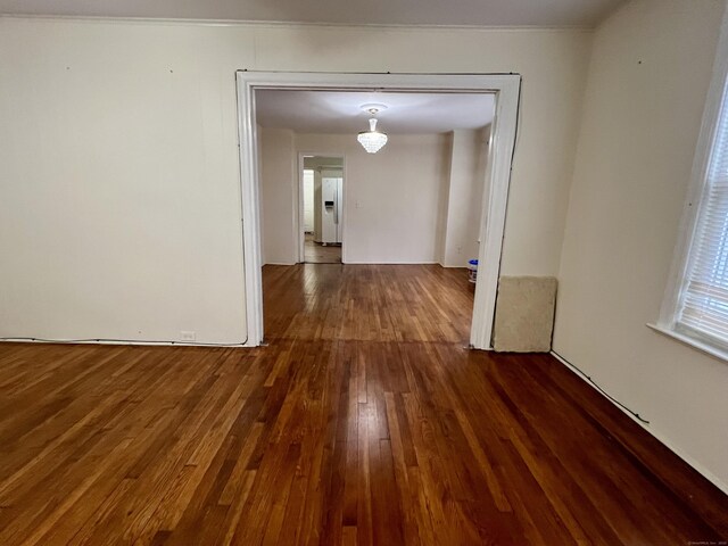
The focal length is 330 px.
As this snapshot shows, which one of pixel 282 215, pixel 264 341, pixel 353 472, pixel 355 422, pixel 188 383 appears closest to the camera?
pixel 353 472

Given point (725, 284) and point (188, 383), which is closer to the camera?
point (725, 284)

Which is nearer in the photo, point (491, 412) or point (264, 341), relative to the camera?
point (491, 412)

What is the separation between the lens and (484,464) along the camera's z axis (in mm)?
1575

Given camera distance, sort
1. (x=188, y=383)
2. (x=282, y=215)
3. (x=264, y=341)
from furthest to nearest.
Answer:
(x=282, y=215)
(x=264, y=341)
(x=188, y=383)

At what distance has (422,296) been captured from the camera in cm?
447

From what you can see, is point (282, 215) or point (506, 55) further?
point (282, 215)

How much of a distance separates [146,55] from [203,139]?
69 centimetres

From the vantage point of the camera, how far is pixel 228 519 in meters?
1.28

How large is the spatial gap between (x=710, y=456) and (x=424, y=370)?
1503 millimetres

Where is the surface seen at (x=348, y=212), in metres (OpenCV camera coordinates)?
(-0.30, -1.20, 6.43)

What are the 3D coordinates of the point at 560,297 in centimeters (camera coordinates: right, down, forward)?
(160, 20, 265)

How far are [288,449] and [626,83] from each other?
295cm

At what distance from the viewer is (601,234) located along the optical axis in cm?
224

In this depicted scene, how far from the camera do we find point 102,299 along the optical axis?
2.72 meters

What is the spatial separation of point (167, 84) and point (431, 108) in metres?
3.13

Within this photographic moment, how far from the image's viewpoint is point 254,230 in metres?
2.64

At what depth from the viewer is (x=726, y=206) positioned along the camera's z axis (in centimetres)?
152

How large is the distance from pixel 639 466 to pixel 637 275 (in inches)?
40.7

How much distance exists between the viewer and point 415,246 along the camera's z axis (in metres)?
6.64

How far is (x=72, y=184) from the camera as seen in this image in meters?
2.55

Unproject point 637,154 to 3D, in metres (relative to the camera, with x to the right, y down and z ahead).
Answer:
(1.64, -0.71, 1.95)

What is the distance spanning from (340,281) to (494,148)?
3.20 meters
